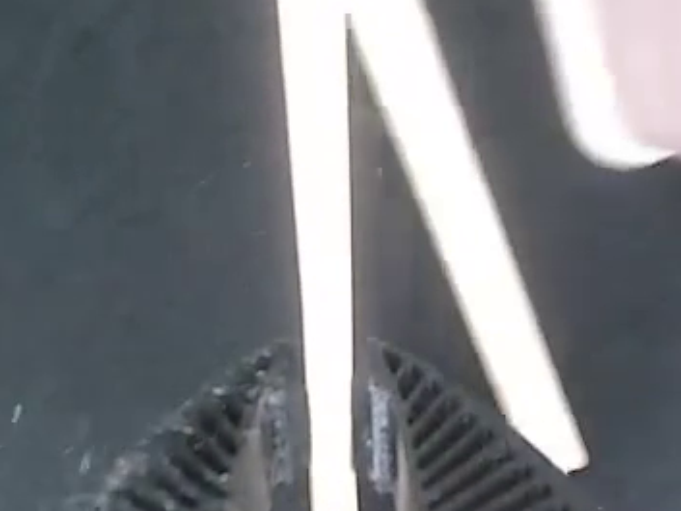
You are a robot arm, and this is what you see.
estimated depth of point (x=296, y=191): 185 millimeters
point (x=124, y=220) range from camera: 177 millimeters
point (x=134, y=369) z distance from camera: 184 millimeters
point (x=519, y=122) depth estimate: 193 millimeters
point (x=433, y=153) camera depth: 190 millimeters
